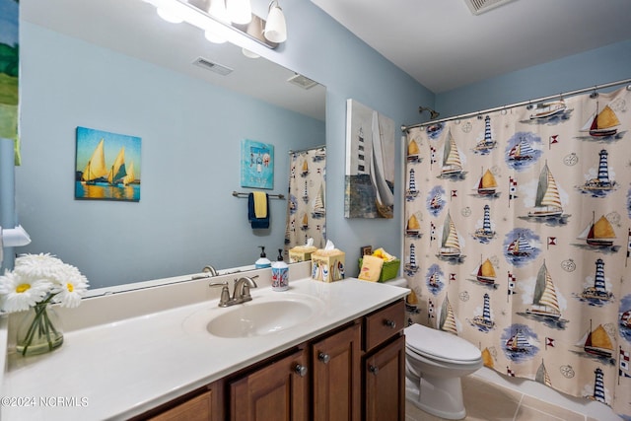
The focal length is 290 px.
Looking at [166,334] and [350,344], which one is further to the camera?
[350,344]

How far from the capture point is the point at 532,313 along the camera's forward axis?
5.93 ft

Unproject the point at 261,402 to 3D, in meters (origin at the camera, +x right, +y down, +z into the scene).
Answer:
(-0.15, 0.53, 0.79)

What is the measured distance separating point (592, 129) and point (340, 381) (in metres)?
1.92

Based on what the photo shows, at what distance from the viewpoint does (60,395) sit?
0.58 meters

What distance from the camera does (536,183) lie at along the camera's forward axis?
5.88ft

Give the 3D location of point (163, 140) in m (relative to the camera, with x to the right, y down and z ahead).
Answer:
(-0.58, -0.27, 1.09)

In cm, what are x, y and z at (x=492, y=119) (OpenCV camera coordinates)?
(120, -61, 194)

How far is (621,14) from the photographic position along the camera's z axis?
167 cm

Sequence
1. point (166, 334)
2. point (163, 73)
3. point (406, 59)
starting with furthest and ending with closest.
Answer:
point (406, 59)
point (163, 73)
point (166, 334)

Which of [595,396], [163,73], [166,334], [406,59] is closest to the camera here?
[166,334]

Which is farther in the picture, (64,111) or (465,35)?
(465,35)

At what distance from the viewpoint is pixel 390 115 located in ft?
7.19

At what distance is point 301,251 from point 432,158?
1316 mm

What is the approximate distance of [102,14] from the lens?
951 mm

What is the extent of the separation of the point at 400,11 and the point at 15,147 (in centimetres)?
185

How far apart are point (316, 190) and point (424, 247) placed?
1100 millimetres

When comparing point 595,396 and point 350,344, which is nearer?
point 350,344

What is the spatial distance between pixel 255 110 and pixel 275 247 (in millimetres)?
685

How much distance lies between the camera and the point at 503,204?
6.24 feet

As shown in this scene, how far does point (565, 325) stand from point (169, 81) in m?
2.45

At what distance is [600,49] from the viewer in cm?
200

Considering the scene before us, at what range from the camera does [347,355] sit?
108 cm
